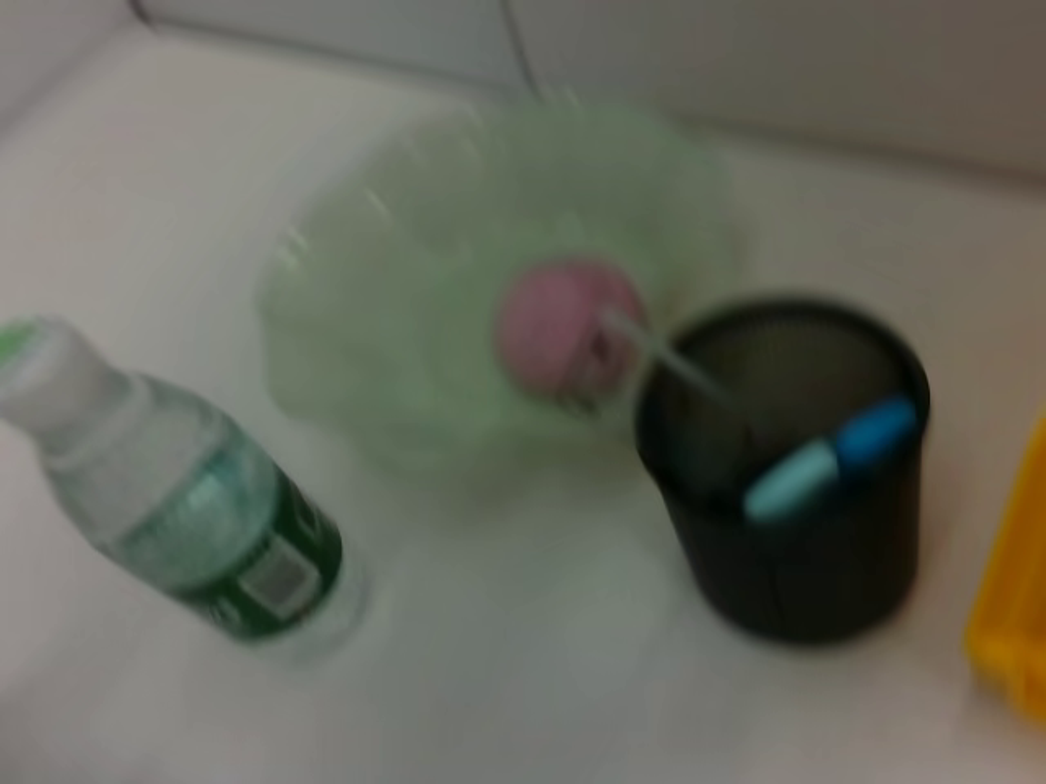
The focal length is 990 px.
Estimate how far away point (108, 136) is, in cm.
71.1
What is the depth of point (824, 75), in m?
0.448
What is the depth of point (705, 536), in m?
0.289
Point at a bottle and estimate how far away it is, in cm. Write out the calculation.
Position in the image: (174, 490)
Edge pixels: (105, 556), (207, 402)
Size in the image = √((207 - 105)² + (556 - 402)²) = 185 px
Actual size ≈ 5.9 cm
Distance from the camera = focal length · actual size / size in the image = 990 · 5.9 / 185 = 31.6 cm
